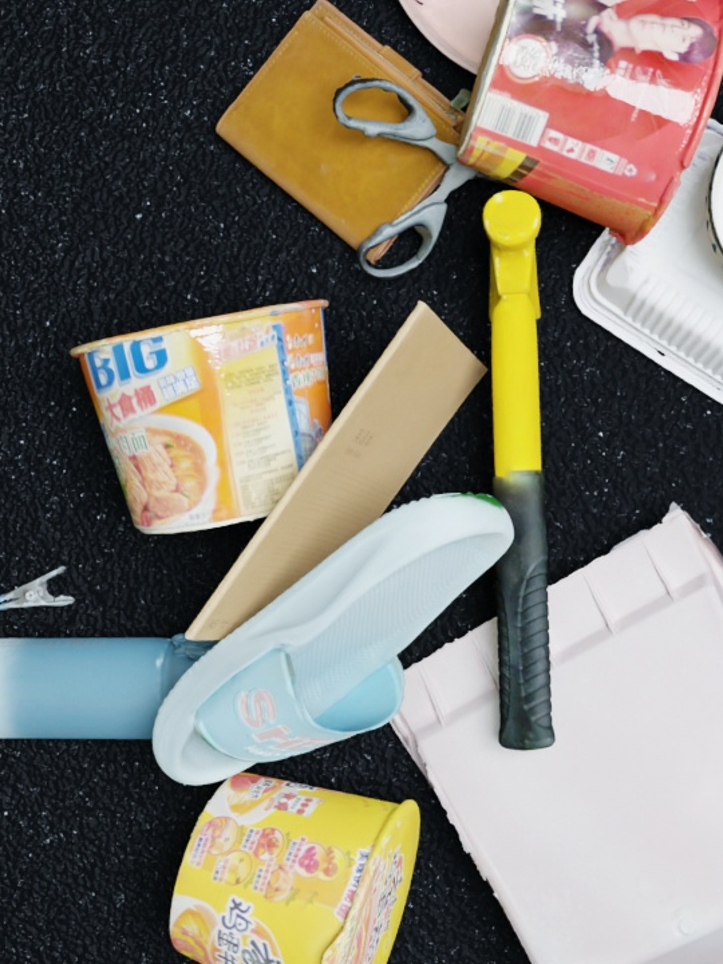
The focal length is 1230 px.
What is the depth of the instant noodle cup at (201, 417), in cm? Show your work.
Edge pixels: (70, 353), (326, 302)
Real span: about 15.1 cm
Span in the image = sqrt((326 - 70)^2 + (353 - 302)^2) = 261 px
Depth = focal length * real span / span in the image = 1230 * 15.1 / 261 = 71.2 cm
